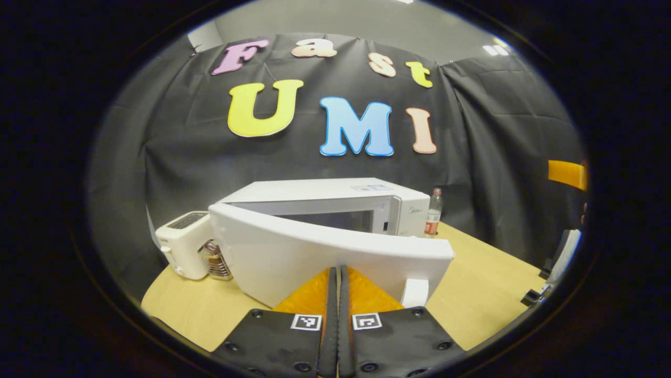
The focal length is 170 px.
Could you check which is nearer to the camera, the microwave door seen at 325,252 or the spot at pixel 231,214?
Pretty sure it's the microwave door seen at 325,252.
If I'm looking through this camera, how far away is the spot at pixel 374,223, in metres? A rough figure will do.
The spot at pixel 374,223 sits about 0.34 m away.
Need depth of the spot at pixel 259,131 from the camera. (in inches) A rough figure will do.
It's 24 in away.
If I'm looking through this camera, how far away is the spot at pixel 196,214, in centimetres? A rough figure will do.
About 42 cm.
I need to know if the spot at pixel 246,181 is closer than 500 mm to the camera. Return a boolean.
false
